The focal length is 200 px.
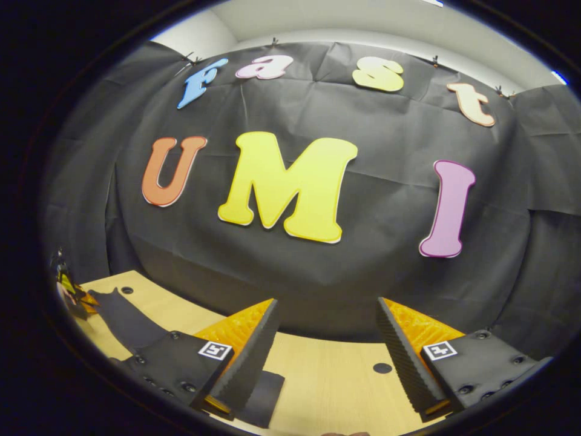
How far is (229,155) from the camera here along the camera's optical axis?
0.513 metres

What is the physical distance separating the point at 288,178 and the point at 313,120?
7.82 inches

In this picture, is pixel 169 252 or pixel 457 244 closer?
pixel 457 244

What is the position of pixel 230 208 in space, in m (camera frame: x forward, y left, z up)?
(0.505, 0.164, 0.031)

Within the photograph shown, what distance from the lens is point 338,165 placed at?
0.443 meters

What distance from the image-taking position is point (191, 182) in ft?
1.770

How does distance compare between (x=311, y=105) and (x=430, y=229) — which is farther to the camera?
(x=311, y=105)

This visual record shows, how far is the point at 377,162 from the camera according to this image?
1.388ft

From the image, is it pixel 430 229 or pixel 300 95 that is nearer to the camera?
pixel 430 229

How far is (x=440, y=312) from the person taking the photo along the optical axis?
0.386 metres

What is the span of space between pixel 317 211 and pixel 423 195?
0.267 m

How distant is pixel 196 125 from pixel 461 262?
3.148 feet

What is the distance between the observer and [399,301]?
0.413 metres

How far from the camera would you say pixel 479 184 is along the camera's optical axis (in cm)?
33.8

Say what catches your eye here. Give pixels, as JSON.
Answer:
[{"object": "jeans", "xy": [124, 324]}, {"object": "table", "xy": [327, 378]}]

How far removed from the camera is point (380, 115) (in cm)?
43.2

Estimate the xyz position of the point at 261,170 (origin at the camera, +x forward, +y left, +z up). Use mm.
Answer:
(486, 79, 138)

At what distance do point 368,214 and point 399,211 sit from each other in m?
0.077
